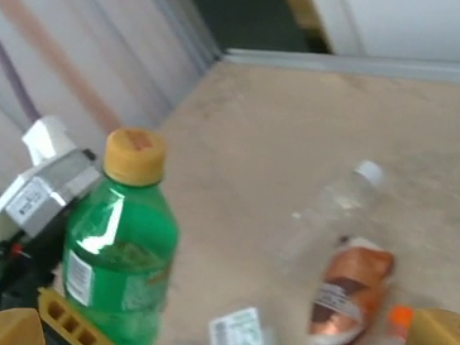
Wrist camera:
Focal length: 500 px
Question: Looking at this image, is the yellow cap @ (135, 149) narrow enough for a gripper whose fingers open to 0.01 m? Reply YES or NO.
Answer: NO.

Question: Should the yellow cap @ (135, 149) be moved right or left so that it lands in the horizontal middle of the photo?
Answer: right

